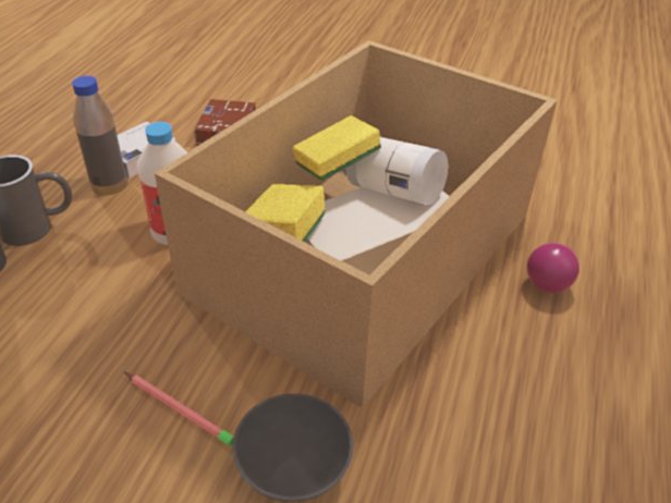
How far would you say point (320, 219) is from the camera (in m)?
0.783

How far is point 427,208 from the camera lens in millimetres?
823

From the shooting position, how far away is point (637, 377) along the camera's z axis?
706 millimetres

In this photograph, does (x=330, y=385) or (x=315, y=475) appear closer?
(x=315, y=475)

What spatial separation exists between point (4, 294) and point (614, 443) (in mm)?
669

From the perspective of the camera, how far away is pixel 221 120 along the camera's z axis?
1.007m

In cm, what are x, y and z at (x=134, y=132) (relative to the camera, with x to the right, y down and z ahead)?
(-29.7, -17.7, 98.5)

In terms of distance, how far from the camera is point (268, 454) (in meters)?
0.621

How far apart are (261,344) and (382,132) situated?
385 millimetres

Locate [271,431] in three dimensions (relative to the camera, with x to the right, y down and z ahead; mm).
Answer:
(-60, 170, 637)

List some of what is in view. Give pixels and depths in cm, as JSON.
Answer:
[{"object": "bottle", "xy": [98, 138], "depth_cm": 85.4}, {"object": "sponge", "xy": [291, 208], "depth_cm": 73.2}, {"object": "pencil", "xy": [181, 408], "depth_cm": 65.0}]

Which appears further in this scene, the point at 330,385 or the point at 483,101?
the point at 483,101

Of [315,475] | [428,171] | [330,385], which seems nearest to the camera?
[315,475]

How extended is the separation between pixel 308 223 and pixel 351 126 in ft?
0.484

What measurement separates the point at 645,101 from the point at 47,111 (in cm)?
97.4

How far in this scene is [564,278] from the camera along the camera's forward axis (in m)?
0.757

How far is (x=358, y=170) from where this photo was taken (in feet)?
2.717

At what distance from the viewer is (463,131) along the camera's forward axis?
2.867 feet
